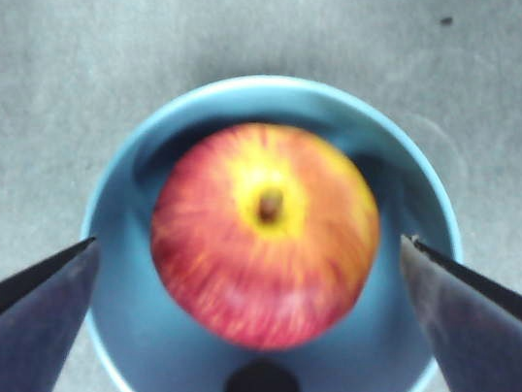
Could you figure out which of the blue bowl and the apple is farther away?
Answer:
The blue bowl
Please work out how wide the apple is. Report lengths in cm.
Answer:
Approximately 7.0 cm
